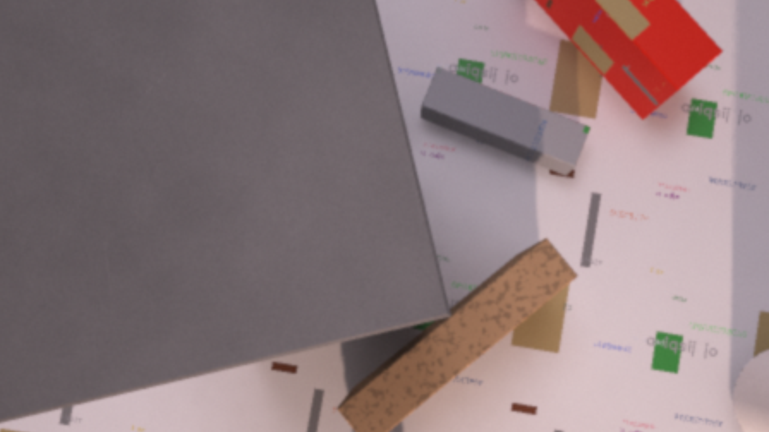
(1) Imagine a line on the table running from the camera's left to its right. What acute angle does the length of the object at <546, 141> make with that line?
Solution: About 22°
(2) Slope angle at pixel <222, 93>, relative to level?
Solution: About 0°
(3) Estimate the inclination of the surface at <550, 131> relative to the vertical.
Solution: About 90°
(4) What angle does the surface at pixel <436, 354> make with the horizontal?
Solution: About 0°
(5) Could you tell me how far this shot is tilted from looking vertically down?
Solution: About 9°
